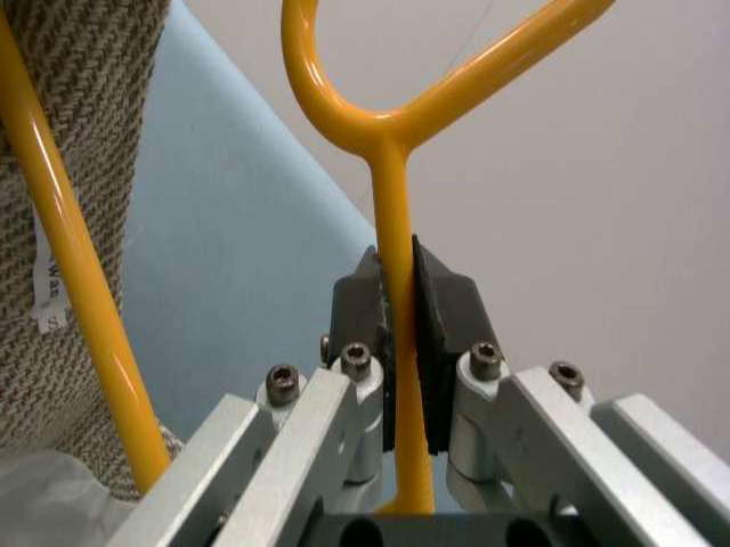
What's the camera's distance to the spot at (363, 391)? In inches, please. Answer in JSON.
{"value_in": 3.3}

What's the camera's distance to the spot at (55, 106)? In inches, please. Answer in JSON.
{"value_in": 4.9}

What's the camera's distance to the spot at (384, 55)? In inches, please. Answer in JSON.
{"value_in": 25.1}

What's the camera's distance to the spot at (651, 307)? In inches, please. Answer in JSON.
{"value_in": 21.6}

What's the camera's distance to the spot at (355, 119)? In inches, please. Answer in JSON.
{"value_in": 4.5}

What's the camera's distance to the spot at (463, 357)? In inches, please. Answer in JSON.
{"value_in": 3.5}

